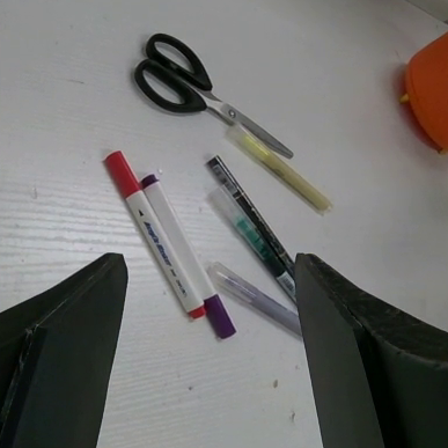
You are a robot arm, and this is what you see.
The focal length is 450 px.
The TCP must translate sideways to align with the red-capped marker at pixel (116, 164), by 0.066 metres left.
Along the camera's viewing axis, the purple cap at pixel (219, 318) is 0.303 metres out.
The lateral move that lines the hand up with the purple cap at pixel (219, 318) is 0.001 metres right.
The forward offset of the red-capped marker at pixel (116, 164) from the gripper's fingertips along the tool axis is 0.129 metres.
